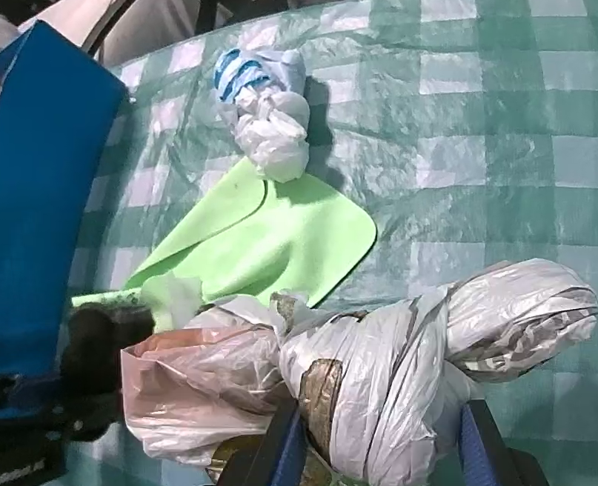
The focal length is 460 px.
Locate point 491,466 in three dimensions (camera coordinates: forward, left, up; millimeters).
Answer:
(76, -37, -44)

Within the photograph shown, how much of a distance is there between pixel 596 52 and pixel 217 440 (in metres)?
0.266

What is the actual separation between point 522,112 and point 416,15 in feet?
0.342

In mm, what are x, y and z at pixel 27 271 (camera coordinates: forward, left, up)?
(297, 204, -14)

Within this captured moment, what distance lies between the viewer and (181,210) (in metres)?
0.294

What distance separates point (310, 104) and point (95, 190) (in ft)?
0.635

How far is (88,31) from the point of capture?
3.434ft

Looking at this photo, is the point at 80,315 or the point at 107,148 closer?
the point at 80,315

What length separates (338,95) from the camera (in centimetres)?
26.8

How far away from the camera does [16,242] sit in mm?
289

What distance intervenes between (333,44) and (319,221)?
0.426 feet

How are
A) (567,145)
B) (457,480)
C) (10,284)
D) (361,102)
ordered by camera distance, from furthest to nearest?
(10,284) > (361,102) > (567,145) > (457,480)

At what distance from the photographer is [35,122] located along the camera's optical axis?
0.298 metres

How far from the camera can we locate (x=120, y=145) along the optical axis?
1.158 feet

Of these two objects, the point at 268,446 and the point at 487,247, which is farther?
the point at 487,247

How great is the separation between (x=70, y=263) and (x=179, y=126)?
13.8cm

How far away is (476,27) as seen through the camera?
9.57 inches

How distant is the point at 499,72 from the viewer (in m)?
0.227

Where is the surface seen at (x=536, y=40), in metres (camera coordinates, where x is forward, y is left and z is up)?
(0.223, -0.131, 0.124)

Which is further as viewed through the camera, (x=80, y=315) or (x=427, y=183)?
(x=427, y=183)

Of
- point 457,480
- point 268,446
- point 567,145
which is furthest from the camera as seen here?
point 567,145

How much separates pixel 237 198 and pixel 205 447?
170 mm

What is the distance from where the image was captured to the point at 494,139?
0.215m
